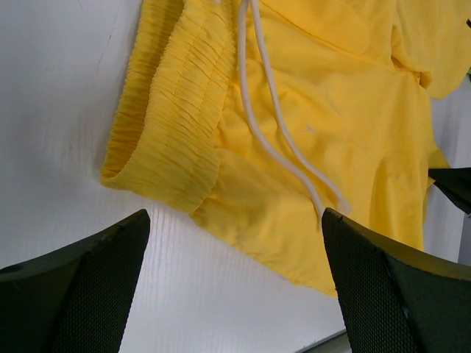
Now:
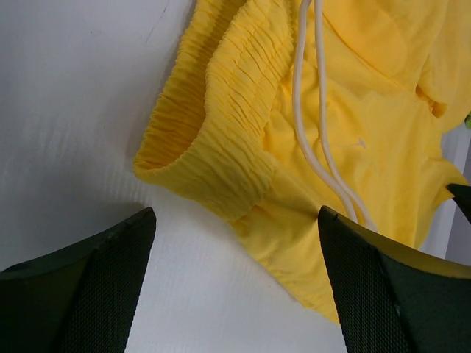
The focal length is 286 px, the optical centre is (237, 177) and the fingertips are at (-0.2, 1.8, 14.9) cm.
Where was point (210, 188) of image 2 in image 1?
[159, 189]
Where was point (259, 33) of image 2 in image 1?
[198, 43]
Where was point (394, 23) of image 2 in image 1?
[347, 5]
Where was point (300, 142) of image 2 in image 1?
[255, 135]
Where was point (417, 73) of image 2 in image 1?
[387, 47]
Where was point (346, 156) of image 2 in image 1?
[316, 139]
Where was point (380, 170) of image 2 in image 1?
[364, 147]
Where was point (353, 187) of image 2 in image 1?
[324, 169]
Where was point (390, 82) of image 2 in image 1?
[362, 59]
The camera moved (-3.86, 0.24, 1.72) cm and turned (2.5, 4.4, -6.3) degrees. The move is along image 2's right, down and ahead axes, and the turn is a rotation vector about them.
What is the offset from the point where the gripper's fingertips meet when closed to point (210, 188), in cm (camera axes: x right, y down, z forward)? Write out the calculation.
Match in image 1: (159, 189)
Lens distortion: small
With the camera's turn undone = (159, 189) rotated by (-2.5, -4.4, 6.3) degrees = (133, 192)
Disparity in x = 133 - 210 = -77 px
Pixels from centre = 133 - 237 = -104 px
Depth = (focal length * move right - pixels from centre * move ahead) / disparity = (286 * (-3.86) - (-104) * 1.72) / (-77) = (-1103.96 - (-178.88)) / (-77) = -925.08 / (-77) = 12.0 cm
Right of the camera = (x - centre x) * depth / focal length = (210 - 237) * 12.0 / 286 = -1.1 cm
Down from the camera = (y - centre y) * depth / focal length = (188 - 177) * 12.0 / 286 = 0.5 cm
Offset = (right, down, depth) - fingertips = (-1.1, 0.5, 12.0) - (-0.2, 1.8, 14.9) = (-0.9, -1.3, -2.9) cm
Would the fingertips close on that exact spot? no
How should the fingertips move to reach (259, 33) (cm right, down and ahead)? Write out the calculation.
Match in image 1: (198, 43)
Lens distortion: small
With the camera's turn undone = (198, 43) rotated by (-2.5, -4.4, 6.3) degrees = (191, 52)
Disparity in x = 191 - 259 = -68 px
Pixels from centre = 191 - 237 = -46 px
Depth = (focal length * move right - pixels from centre * move ahead) / disparity = (286 * (-3.86) - (-46) * 1.72) / (-68) = (-1103.96 - (-79.12)) / (-68) = -1024.84 / (-68) = 15.1 cm
Right of the camera = (x - centre x) * depth / focal length = (259 - 237) * 15.1 / 286 = 1.2 cm
Down from the camera = (y - centre y) * depth / focal length = (33 - 177) * 15.1 / 286 = -7.6 cm
Offset = (right, down, depth) - fingertips = (1.2, -7.6, 15.1) - (-0.2, 1.8, 14.9) = (1.4, -9.4, 0.2) cm
Would the fingertips close on that exact spot? no
